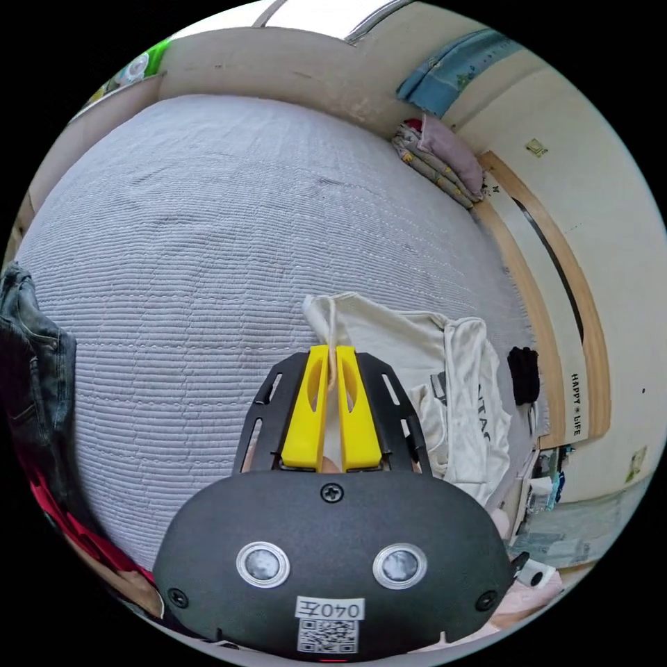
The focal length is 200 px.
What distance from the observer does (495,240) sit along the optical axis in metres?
0.909

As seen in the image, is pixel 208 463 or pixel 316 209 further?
pixel 316 209

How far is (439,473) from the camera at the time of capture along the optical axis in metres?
0.284

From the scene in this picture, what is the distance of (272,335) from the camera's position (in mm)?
249

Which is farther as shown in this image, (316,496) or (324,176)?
(324,176)

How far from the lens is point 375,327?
1.046ft

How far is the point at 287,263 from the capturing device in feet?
0.957

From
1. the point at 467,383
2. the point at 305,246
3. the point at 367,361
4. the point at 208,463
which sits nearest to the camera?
the point at 367,361

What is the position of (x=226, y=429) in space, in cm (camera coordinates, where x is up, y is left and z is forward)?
(-10.2, 12.5, 18.9)

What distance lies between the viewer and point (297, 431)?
0.227 feet

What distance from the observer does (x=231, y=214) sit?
0.270m

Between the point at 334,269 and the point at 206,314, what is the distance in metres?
0.220

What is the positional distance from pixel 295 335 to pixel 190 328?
139 mm

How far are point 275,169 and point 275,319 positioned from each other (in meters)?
0.403

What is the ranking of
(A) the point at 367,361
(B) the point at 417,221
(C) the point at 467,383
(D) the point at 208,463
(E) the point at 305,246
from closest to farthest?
(A) the point at 367,361
(D) the point at 208,463
(E) the point at 305,246
(C) the point at 467,383
(B) the point at 417,221

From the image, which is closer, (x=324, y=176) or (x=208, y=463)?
(x=208, y=463)

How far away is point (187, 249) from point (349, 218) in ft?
1.106

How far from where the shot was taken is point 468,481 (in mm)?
255

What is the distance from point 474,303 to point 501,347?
223 millimetres

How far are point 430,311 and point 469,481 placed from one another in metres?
0.355

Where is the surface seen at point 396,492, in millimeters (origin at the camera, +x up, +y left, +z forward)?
(-44, -18, 45)

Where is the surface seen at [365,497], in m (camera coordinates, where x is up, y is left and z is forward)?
(-0.044, -0.008, 0.044)

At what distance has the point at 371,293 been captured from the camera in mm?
355
